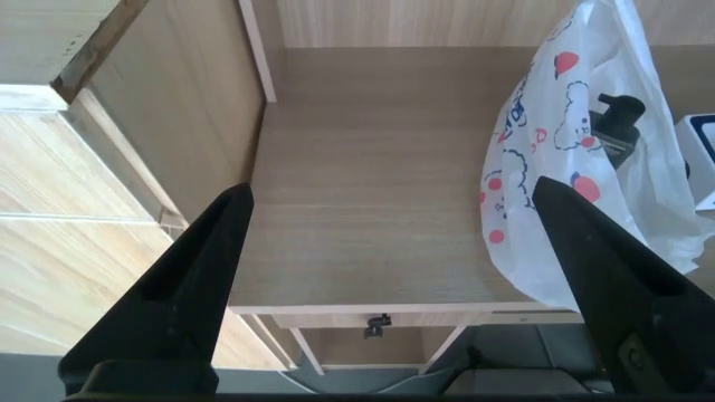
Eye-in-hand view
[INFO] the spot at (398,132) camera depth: 557 mm
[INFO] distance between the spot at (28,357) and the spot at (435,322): 1248 mm
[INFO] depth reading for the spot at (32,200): 321 mm
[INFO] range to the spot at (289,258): 444 mm
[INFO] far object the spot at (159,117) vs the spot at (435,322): The spot at (435,322)
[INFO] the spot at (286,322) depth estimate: 518 mm
